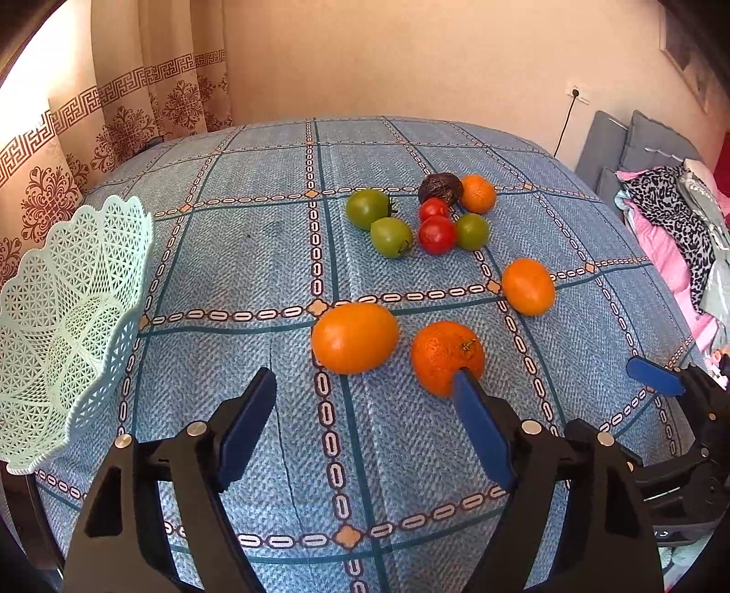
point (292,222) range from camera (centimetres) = 22.0
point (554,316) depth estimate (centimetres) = 17.4
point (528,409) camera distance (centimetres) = 13.2
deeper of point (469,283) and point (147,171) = point (147,171)
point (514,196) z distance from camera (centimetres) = 26.5
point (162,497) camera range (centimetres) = 8.8
